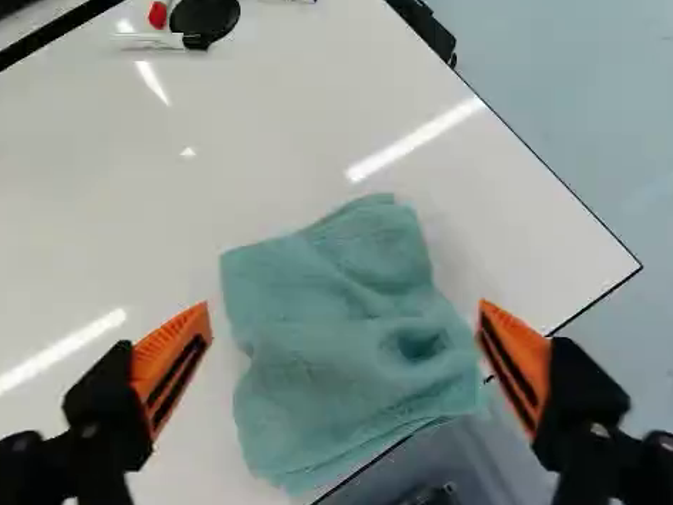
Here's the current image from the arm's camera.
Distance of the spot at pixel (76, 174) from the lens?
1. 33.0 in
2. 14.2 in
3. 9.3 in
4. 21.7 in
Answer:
2. 14.2 in
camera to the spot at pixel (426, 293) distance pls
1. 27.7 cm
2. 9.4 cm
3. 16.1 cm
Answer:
1. 27.7 cm
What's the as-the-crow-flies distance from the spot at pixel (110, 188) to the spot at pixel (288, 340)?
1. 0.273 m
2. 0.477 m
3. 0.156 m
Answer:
1. 0.273 m
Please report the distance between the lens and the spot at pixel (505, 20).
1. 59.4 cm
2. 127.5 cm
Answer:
2. 127.5 cm
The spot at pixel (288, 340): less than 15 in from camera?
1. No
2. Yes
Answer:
2. Yes
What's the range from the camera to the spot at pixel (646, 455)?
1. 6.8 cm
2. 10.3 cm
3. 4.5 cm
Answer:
2. 10.3 cm
